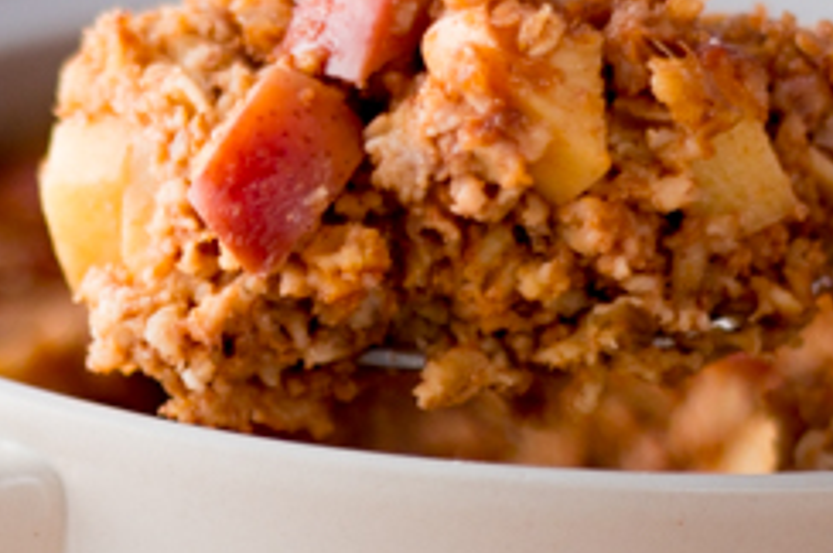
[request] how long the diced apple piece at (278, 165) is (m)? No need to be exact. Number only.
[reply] 0.02
